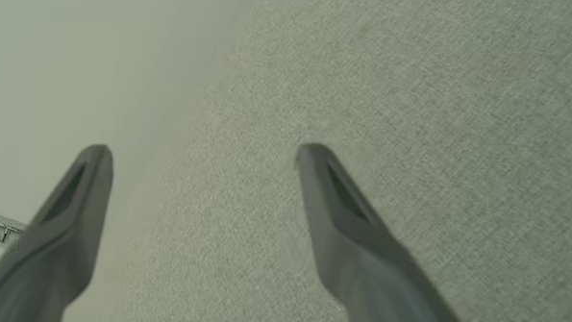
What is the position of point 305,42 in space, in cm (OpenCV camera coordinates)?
(1.2, -7.7, 31.3)

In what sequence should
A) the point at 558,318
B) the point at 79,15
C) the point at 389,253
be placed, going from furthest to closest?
the point at 79,15 → the point at 558,318 → the point at 389,253

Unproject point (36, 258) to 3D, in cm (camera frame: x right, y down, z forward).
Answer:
(-3.9, 1.6, 7.0)

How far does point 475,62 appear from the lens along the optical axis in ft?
0.695

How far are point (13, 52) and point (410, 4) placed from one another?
655 mm

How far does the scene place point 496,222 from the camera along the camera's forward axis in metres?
0.184

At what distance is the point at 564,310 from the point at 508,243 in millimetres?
25

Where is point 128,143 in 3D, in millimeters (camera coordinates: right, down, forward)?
(-287, -30, 839)

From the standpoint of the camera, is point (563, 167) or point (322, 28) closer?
point (563, 167)

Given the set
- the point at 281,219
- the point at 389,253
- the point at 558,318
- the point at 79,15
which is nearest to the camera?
the point at 389,253

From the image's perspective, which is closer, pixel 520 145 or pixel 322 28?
pixel 520 145

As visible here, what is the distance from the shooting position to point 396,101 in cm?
23.4

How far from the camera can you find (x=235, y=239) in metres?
0.284

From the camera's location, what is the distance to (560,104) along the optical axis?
0.598 ft

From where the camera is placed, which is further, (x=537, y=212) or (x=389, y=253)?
(x=537, y=212)

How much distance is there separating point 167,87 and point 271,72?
0.505 m

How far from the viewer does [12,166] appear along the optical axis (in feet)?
2.606

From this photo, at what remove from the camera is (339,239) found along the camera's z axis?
86 millimetres

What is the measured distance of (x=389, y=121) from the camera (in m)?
0.233

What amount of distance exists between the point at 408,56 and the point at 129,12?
1.892 ft

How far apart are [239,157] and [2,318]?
25.6 cm

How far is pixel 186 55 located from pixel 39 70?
0.803 ft

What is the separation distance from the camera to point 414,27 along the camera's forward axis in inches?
9.64
